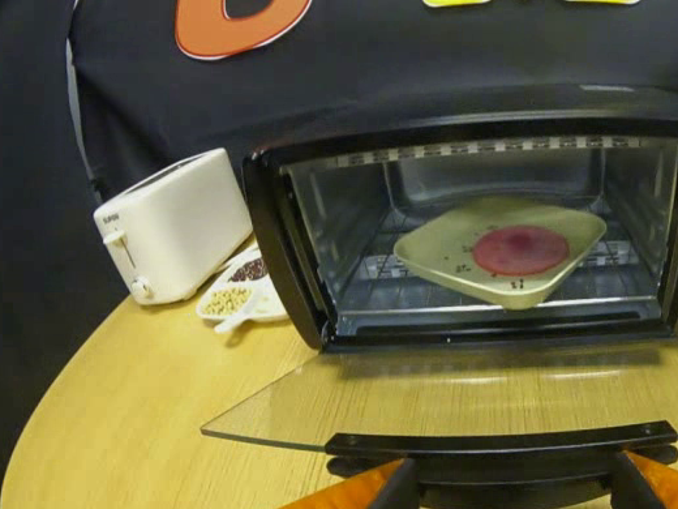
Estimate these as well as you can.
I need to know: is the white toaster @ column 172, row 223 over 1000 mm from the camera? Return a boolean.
false
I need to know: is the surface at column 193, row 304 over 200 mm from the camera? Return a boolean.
true
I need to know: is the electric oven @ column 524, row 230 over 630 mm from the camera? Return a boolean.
false
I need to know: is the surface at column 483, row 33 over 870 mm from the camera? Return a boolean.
false
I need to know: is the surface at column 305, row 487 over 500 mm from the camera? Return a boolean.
false
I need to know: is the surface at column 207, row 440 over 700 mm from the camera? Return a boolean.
false
